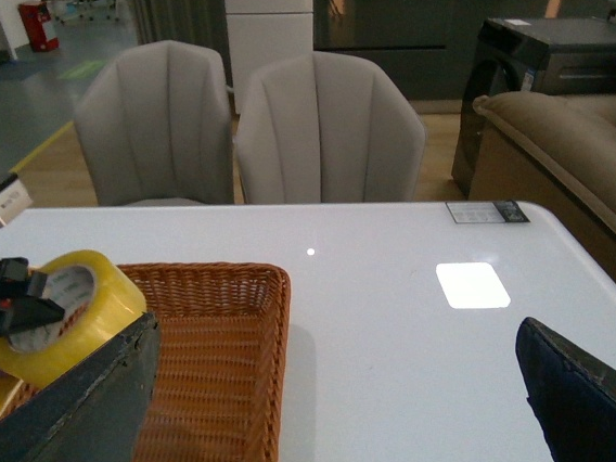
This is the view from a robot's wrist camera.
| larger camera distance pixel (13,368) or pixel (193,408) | Pixel (193,408) |
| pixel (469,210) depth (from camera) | 0.804 meters |
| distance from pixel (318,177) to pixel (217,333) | 0.655 meters |
